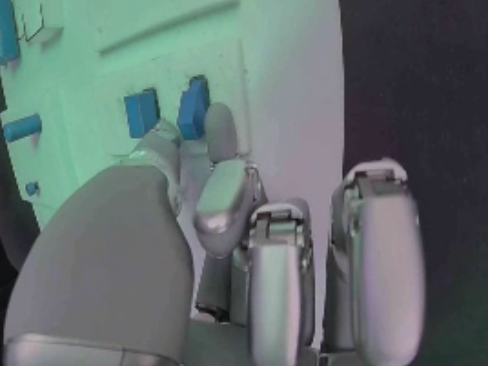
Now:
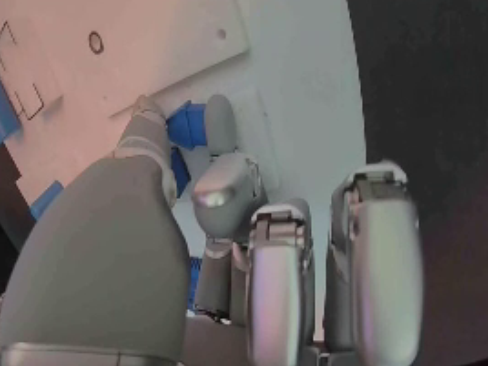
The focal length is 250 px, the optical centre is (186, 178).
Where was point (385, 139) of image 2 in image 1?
[365, 124]
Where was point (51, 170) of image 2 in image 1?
[35, 100]
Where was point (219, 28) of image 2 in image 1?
out of view
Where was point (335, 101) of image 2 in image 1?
[316, 69]
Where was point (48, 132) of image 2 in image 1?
[41, 62]
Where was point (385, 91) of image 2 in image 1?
[368, 72]
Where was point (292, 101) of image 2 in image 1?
[273, 60]
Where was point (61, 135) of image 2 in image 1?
[52, 67]
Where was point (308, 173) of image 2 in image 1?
[281, 144]
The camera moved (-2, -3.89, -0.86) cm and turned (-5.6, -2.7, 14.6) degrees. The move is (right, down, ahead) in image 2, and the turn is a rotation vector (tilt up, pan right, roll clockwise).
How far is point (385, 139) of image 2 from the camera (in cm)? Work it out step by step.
Same point in image 1: (365, 124)
Lens distortion: too large to triangulate
Estimated depth ≈ 11.0 cm
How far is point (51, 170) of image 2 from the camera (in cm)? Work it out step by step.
Same point in image 1: (35, 100)
Lens distortion: too large to triangulate
Estimated depth ≈ 23.2 cm
